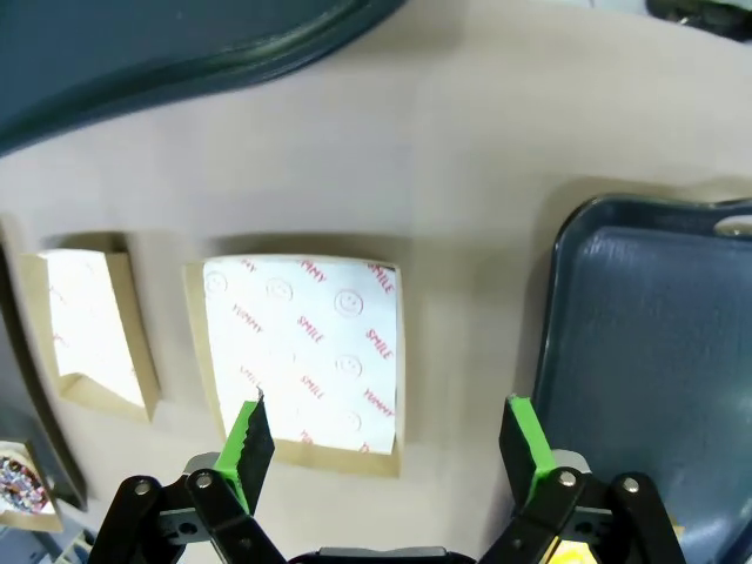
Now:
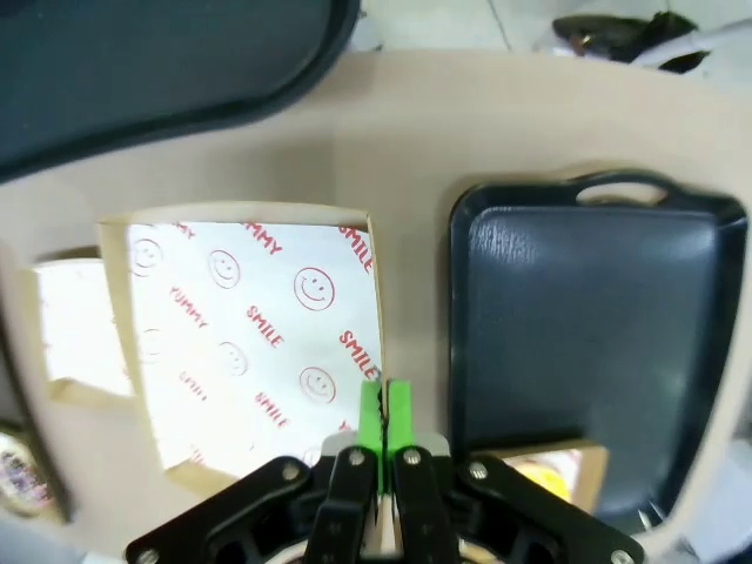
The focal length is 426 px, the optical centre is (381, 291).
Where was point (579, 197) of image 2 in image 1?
[719, 226]
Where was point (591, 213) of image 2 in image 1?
[726, 244]
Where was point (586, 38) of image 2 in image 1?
[684, 19]
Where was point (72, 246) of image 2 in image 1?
[78, 231]
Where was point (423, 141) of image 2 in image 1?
[523, 126]
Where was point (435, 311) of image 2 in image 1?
[517, 354]
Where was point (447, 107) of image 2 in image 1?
[558, 81]
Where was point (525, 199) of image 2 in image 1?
[653, 220]
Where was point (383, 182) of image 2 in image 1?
[465, 179]
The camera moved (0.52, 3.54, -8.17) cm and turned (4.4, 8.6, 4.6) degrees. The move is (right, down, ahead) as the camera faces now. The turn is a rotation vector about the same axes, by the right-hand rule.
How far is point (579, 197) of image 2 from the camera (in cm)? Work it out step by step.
Match in image 1: (719, 226)
Lens distortion: too large to triangulate
Depth ≈ 29.9 cm
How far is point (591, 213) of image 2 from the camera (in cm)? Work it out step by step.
Match in image 1: (726, 244)
Lens distortion: too large to triangulate
Depth ≈ 30.3 cm
